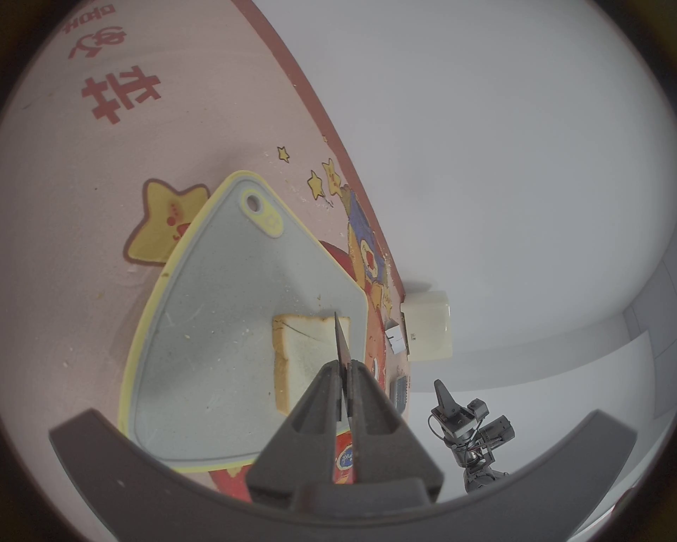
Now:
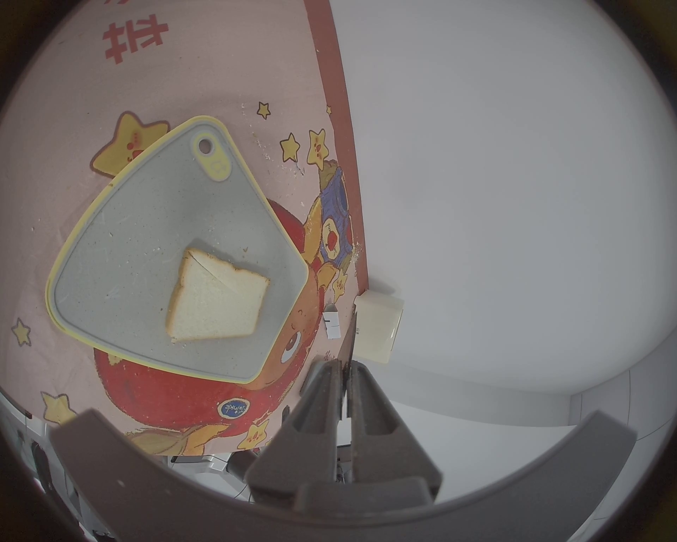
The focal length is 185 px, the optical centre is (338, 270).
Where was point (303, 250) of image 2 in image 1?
[356, 278]
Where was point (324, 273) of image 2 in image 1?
[375, 293]
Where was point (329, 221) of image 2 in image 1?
[363, 243]
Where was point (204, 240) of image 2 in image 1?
[285, 303]
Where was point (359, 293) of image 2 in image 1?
[401, 300]
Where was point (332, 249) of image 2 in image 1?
[373, 267]
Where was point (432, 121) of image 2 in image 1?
[416, 118]
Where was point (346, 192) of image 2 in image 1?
[364, 210]
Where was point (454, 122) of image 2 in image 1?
[435, 111]
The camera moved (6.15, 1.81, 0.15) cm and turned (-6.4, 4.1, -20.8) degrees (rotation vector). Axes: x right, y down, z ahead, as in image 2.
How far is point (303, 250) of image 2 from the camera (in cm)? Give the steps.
Same point in image 1: (356, 278)
Lens distortion: small
Corrected for the turn = (356, 278) rotated by (6.4, -4.1, 20.8) degrees = (343, 261)
Shift in x = 343 - 303 = 40 px
Pixels from centre = 343 - 338 = 5 px
Depth = (focal length * move right - pixels from centre * move ahead) / shift = (185 * 6.15 - 5 * 0.15) / 40 = (1137.75 - 0.75) / 40 = 1137 / 40 = 28.4 cm
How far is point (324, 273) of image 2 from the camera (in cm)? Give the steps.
Same point in image 1: (375, 293)
Lens distortion: small
Corrected for the turn = (375, 293) rotated by (6.4, -4.1, 20.8) degrees = (355, 282)
Shift in x = 355 - 324 = 31 px
Pixels from centre = 355 - 338 = 17 px
Depth = (focal length * move right - pixels from centre * move ahead) / shift = (185 * 6.15 - 17 * 0.15) / 31 = (1137.75 - 2.55) / 31 = 1135.2 / 31 = 36.6 cm
